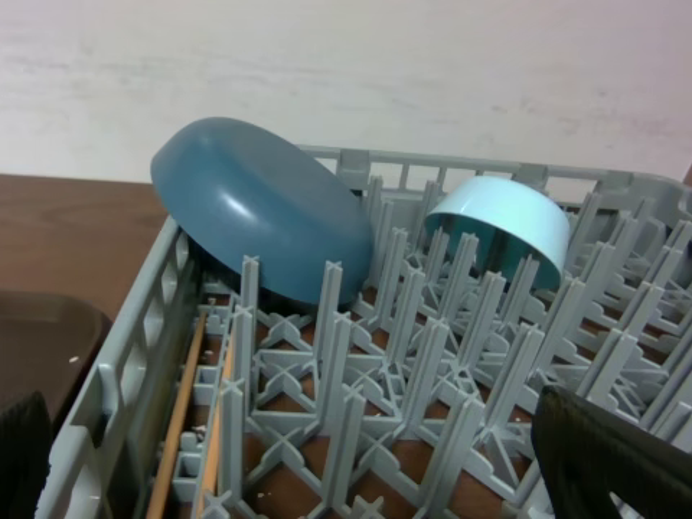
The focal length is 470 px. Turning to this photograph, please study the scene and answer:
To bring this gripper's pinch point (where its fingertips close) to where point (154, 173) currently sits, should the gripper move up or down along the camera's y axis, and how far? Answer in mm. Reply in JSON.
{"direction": "up", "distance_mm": 96}

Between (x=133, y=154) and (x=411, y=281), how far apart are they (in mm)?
428

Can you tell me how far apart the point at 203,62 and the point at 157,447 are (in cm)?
43.4

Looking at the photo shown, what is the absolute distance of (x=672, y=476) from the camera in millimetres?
65

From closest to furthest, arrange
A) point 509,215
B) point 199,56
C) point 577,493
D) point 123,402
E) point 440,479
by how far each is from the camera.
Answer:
point 577,493
point 123,402
point 440,479
point 509,215
point 199,56

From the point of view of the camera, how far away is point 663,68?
593 mm

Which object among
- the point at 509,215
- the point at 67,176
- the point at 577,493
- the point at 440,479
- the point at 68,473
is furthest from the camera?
the point at 67,176

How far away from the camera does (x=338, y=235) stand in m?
0.34

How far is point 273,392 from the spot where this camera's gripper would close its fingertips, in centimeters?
21.2

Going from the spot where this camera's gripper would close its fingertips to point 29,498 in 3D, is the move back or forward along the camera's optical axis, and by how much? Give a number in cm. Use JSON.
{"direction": "back", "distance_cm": 1.7}

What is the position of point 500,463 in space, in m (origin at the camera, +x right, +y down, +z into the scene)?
(0.089, 0.119, 0.283)

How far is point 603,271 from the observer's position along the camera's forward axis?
0.37 meters

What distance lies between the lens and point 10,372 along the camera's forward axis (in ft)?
0.95

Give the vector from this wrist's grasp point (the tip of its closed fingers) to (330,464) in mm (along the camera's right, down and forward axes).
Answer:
(3, 64, 130)

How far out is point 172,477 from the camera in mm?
231

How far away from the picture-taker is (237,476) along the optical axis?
0.727ft

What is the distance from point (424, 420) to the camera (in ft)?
0.97

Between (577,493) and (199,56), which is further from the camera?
(199,56)

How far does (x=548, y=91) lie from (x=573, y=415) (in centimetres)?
59.2

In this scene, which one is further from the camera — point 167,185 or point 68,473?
point 167,185

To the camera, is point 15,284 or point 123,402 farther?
point 15,284

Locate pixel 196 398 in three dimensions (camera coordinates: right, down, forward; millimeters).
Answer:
(-94, 88, 286)

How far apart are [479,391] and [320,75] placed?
1.280ft

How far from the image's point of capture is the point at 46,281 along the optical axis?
381 mm

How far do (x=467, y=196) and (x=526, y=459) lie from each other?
0.19m

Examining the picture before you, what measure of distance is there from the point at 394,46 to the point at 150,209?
33.7 centimetres

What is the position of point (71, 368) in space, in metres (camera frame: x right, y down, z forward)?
(-0.189, 0.075, 0.303)
